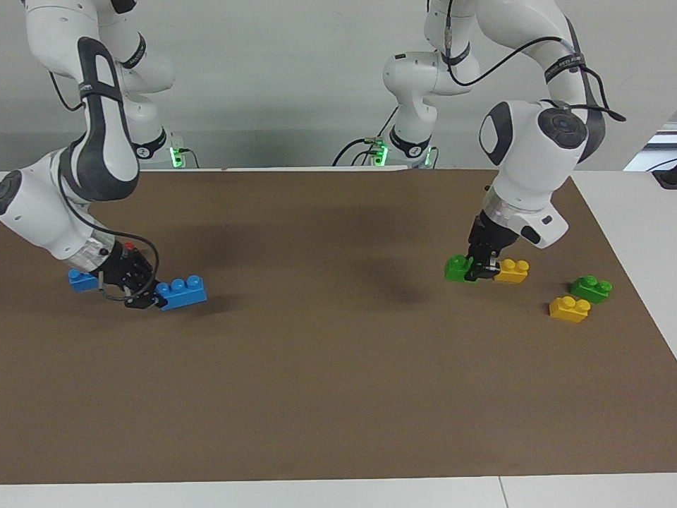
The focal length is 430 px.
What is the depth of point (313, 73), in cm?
169.2
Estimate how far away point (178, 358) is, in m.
0.917
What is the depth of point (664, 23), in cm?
159.3
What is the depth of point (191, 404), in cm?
86.0
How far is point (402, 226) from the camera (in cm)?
113.6
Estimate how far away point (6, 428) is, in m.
0.825
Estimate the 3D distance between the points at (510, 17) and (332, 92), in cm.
110.1
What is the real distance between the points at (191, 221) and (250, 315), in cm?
32.2
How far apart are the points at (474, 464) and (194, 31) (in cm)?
154.9
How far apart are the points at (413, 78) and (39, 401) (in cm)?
113.8
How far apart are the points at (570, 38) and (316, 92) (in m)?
1.150
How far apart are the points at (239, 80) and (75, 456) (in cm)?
140.2
